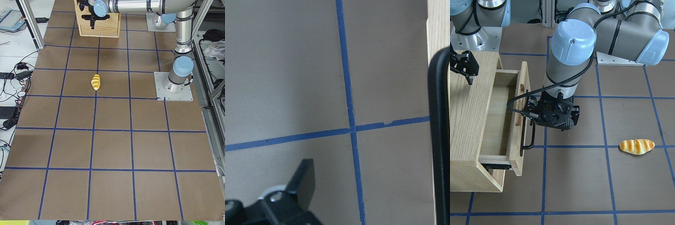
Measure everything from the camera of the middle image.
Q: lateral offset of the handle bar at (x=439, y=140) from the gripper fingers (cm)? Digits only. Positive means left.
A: -3.5
